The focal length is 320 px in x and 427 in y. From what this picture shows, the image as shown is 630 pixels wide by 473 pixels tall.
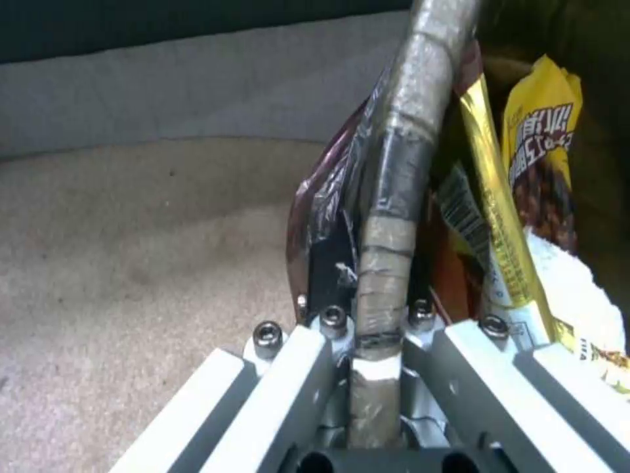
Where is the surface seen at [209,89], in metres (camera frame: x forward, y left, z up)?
(0.434, 0.143, 0.151)

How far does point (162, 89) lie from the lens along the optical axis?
1.425 ft

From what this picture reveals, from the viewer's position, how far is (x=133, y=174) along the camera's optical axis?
0.47 meters

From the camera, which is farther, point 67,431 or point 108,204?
point 108,204

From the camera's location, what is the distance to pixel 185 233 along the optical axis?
0.42m

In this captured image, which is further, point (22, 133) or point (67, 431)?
point (22, 133)

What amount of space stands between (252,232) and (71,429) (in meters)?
0.24

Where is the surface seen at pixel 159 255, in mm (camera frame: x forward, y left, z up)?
(409, 198, -17)

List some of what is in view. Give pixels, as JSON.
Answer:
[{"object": "white tissue", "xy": [571, 288]}]

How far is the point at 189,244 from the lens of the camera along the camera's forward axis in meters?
0.42

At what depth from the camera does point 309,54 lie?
39.1 centimetres

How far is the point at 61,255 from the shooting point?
1.340 ft

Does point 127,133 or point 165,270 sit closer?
point 165,270

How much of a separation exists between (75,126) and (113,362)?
281mm

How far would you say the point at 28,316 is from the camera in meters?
0.37

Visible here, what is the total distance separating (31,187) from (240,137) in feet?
0.99

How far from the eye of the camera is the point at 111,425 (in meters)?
0.32

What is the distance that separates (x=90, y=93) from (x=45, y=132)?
9.8cm
